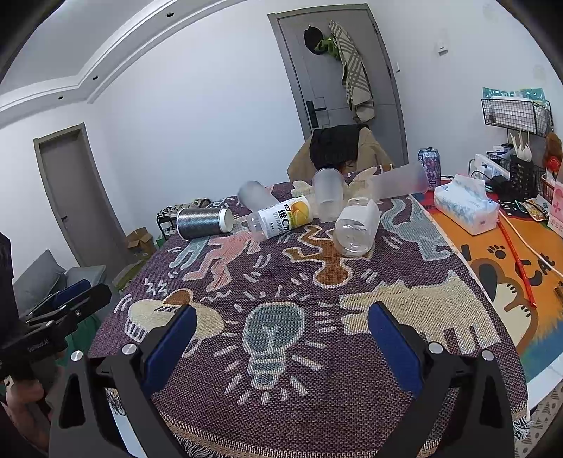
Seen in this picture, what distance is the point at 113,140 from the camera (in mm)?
1744

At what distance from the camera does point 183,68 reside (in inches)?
53.87

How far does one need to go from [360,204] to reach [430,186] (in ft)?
0.979

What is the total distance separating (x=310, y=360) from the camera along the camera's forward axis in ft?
0.670

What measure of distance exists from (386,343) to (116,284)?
119.32 inches

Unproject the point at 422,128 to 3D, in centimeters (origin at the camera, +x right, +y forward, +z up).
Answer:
(101.0, 114.7, 81.2)

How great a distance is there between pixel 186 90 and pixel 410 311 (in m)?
2.208

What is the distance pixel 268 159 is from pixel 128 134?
5.381ft

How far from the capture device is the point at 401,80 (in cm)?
113.3

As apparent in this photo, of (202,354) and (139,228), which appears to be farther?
(139,228)

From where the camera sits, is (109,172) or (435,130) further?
(109,172)

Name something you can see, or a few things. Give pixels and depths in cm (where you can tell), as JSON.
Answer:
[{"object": "tissue box", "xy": [466, 210]}, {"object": "drink can", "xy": [430, 167], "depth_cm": 44.1}, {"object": "yellow-labelled bottle", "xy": [282, 217], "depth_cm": 43.0}, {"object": "orange mat", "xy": [500, 268]}, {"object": "wire rack", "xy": [517, 113]}, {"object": "clear jar", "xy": [355, 231]}]

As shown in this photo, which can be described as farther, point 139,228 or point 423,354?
point 139,228

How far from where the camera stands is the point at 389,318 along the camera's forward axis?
3.51 inches

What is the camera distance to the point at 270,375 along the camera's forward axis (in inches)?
7.82

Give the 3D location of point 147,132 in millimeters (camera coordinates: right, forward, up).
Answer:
(-1384, 1711, 1129)

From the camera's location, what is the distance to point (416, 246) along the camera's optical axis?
30.9cm

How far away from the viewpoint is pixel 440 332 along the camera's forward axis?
17.5cm
